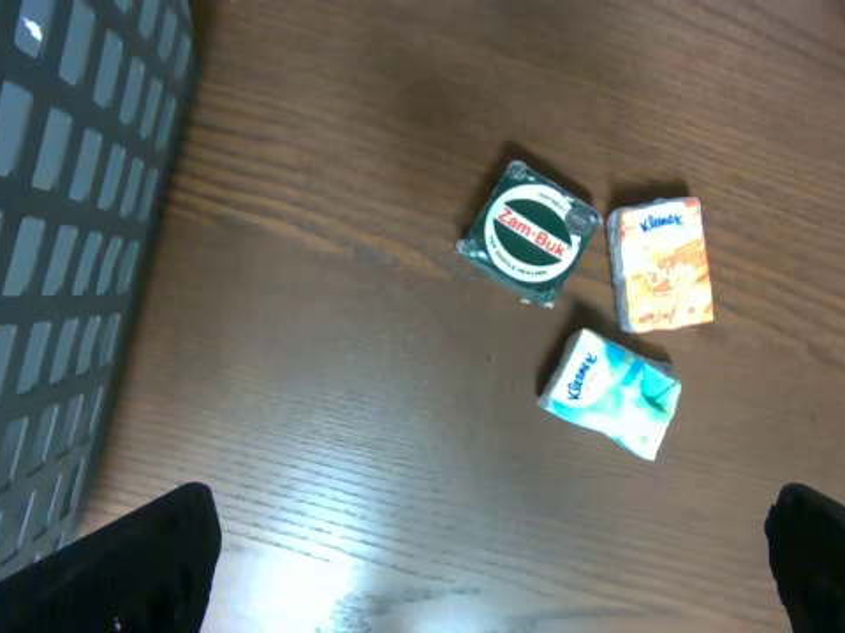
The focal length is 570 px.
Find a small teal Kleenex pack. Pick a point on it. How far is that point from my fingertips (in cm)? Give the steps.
Where the fingertips would meet: at (482, 519), depth ≈ 9.5 cm
Small teal Kleenex pack: at (611, 392), depth ≈ 32.2 cm
Ahead = object depth - fingertip depth = 32.2 - 9.5 = 22.7 cm
Right of the fingertips ≈ 7.0 cm
Down from the fingertips ≈ 0.9 cm
Distance = sqrt(ahead^2 + right^2 + down^2) = sqrt(22.7^2 + 7.0^2 + 0.9^2) = 23.8 cm
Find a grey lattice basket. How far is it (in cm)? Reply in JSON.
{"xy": [58, 76], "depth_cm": 17.8}
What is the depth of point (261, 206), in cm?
32.7
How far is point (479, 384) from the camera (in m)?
0.345
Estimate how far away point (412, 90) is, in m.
0.338
